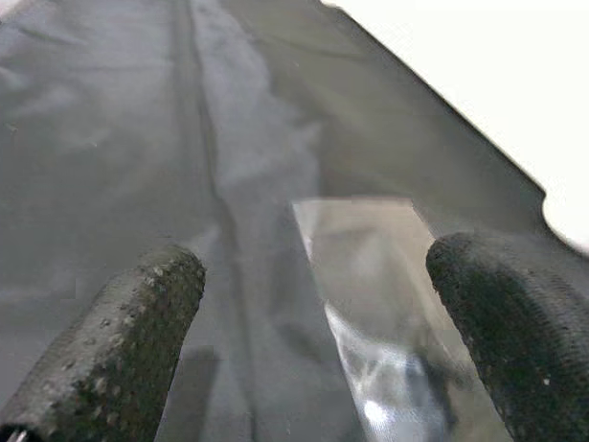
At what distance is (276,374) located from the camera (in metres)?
0.13

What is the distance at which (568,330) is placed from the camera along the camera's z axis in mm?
61

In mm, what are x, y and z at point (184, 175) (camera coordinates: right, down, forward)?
(-56, -23, 199)

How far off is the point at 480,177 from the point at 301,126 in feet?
0.35

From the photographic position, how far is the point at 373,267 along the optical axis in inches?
6.42

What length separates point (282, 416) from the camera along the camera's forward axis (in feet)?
0.39

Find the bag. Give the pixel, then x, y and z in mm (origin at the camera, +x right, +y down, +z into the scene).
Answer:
[367,270], at (30, 21, 161)

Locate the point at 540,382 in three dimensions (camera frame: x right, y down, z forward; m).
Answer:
(0.040, 0.026, 0.063)

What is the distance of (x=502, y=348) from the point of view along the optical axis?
73 millimetres

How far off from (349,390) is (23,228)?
14.8cm

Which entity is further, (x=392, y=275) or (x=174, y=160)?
(x=174, y=160)

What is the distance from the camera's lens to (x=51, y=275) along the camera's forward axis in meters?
0.15

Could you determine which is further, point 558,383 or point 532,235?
point 532,235

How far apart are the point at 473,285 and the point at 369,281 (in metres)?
0.08

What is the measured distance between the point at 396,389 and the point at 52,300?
12.5 centimetres

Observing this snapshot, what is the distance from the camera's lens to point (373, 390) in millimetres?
125

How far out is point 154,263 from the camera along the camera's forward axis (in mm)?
82

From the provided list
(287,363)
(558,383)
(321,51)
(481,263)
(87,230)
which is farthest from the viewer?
(321,51)
